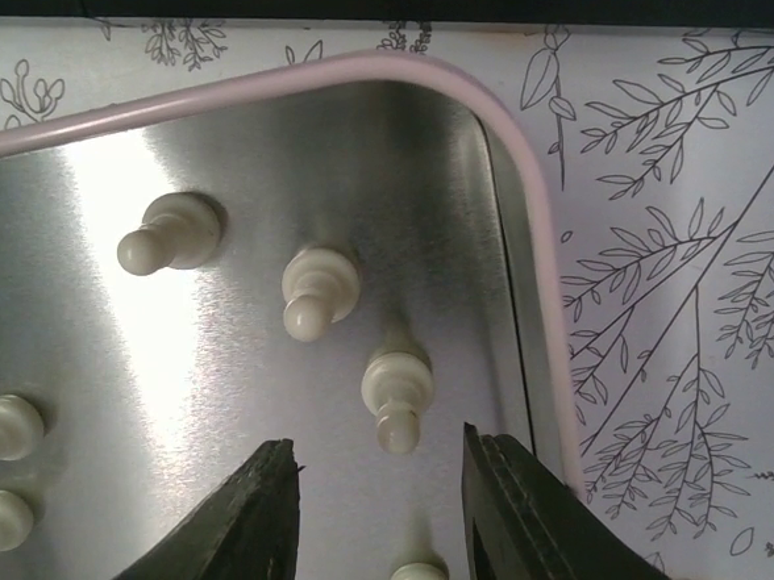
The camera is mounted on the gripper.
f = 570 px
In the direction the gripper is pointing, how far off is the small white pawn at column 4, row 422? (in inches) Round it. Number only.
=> 1
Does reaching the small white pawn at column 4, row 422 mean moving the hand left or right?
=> left
